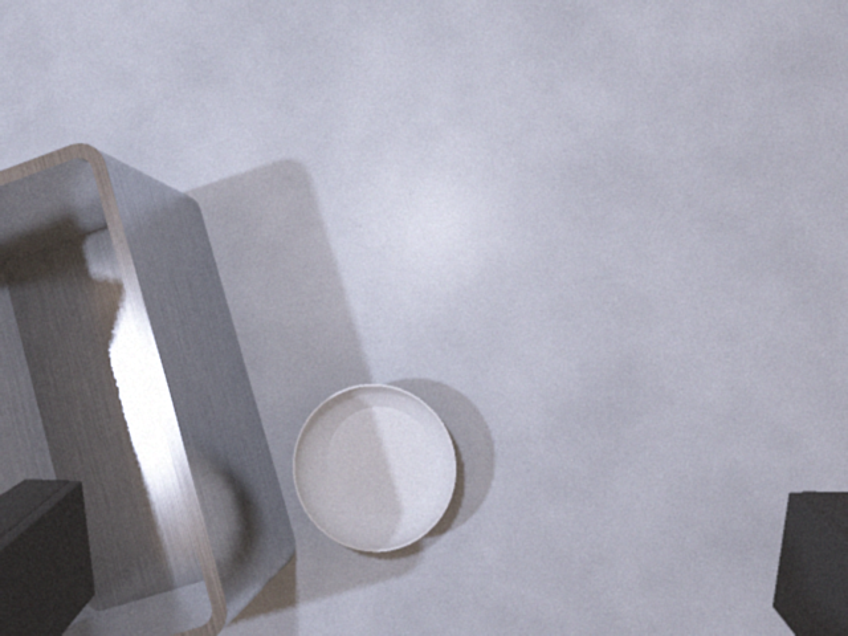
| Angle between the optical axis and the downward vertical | 7° |
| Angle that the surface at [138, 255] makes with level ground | 90° |
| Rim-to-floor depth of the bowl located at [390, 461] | 0.020 metres |
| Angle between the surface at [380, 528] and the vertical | 45° |
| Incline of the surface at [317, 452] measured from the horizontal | 44° |
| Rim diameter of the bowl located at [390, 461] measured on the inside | 0.087 metres |
